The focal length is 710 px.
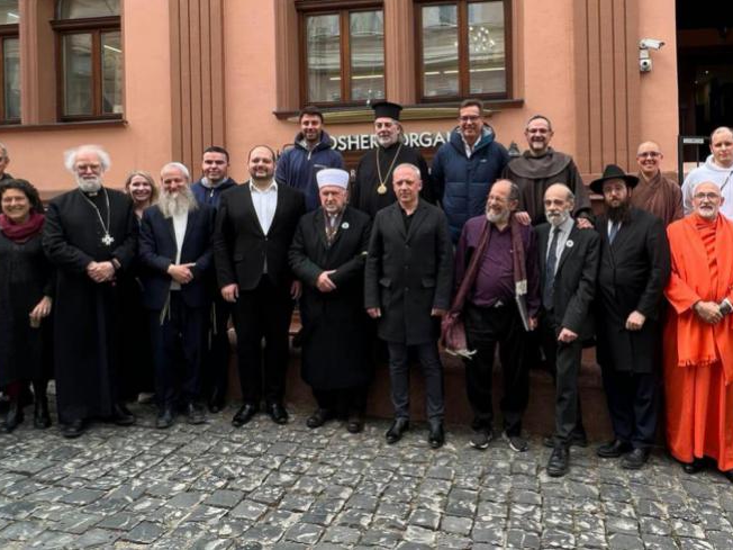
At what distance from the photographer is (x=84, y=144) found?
931 centimetres

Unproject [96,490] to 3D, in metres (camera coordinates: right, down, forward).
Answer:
(-1.44, 1.17, 4.08)

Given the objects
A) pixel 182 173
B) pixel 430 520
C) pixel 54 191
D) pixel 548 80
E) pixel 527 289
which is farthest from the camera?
pixel 54 191

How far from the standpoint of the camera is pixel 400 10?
319 inches

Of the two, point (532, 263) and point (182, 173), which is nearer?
point (532, 263)

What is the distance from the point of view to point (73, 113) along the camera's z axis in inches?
385

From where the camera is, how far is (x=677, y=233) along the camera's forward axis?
13.6 ft

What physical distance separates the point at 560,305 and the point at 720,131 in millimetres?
1876

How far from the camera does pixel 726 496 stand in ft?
12.2

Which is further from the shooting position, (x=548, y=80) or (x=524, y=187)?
(x=548, y=80)

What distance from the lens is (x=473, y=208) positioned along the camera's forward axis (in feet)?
17.0

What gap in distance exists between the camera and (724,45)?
35.6 ft

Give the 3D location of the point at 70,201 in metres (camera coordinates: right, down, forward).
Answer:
(-1.98, -0.50, 5.16)

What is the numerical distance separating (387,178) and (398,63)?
3.16m

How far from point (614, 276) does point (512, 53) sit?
445 centimetres

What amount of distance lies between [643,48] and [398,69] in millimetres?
2726

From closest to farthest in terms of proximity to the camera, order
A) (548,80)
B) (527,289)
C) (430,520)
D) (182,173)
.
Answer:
(430,520), (527,289), (182,173), (548,80)

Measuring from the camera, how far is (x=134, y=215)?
5314 millimetres

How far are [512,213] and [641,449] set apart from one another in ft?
5.56

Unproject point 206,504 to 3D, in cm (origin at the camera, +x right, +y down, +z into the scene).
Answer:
(-81, 119, 383)

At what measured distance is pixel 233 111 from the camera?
28.4 feet

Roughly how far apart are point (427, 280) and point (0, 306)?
9.68 ft

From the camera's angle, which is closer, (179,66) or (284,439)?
(284,439)
